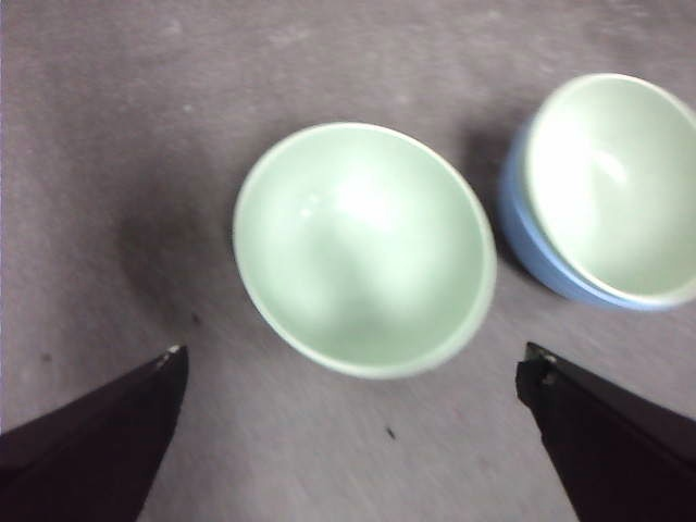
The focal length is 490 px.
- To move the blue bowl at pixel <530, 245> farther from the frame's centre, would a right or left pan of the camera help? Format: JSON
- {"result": "left"}
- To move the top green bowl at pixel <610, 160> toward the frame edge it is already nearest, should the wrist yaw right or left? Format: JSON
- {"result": "left"}
